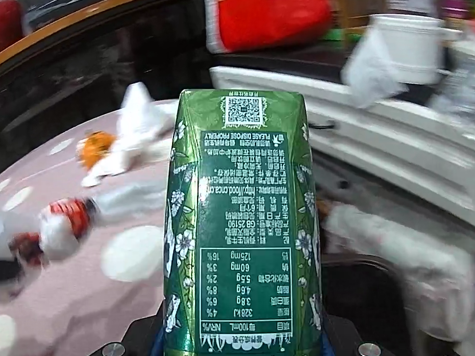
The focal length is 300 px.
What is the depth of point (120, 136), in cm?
39.4
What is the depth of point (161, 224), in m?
0.28
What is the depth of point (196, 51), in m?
1.30
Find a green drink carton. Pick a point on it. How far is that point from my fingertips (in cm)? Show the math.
Where the fingertips would meet: at (246, 303), depth ≈ 12.9 cm
Green drink carton: at (242, 269), depth ≈ 8.3 cm
Ahead = object depth - fingertip depth = 8.3 - 12.9 = -4.6 cm
Right of the fingertips ≈ -0.1 cm
Down from the fingertips ≈ -2.3 cm
Total distance = √(ahead² + right² + down²) = √((-4.6)² + (-0.1)² + (-2.3)²) = 5.1 cm
